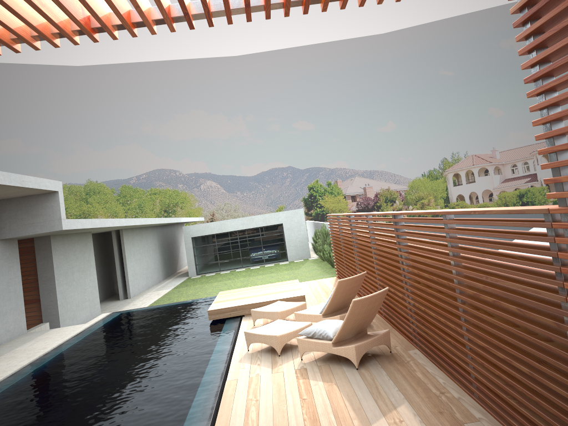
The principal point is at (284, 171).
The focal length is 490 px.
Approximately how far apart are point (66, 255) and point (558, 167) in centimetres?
1503

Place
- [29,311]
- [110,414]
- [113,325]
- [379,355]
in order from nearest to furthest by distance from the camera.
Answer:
[110,414]
[379,355]
[113,325]
[29,311]

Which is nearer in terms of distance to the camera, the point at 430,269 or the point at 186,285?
the point at 430,269

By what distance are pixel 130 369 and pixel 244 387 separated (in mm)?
2445

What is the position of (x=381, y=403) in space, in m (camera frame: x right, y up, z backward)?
(0.94, -2.23, -4.71)

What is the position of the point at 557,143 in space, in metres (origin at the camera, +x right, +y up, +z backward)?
(1.53, 0.16, -2.75)

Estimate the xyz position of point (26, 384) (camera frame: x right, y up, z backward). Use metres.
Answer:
(-3.89, -3.21, -7.41)

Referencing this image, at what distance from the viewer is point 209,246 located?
2727 centimetres

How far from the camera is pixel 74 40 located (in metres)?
2.77

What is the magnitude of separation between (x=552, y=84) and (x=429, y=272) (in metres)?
3.24

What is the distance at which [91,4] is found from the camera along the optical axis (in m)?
2.42

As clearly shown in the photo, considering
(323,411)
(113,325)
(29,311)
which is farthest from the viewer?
(29,311)

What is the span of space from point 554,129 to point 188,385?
17.2 feet

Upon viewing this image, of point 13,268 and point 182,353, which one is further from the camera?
point 13,268

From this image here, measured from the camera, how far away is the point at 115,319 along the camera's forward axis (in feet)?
40.0

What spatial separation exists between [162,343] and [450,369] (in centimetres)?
544

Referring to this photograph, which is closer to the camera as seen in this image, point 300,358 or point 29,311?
point 300,358

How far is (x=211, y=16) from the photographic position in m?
2.73

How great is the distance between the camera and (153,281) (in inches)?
991

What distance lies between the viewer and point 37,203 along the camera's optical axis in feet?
37.9

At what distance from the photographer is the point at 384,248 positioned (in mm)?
7174

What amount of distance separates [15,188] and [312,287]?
7.15 m

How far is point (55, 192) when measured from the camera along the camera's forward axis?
11.6 metres
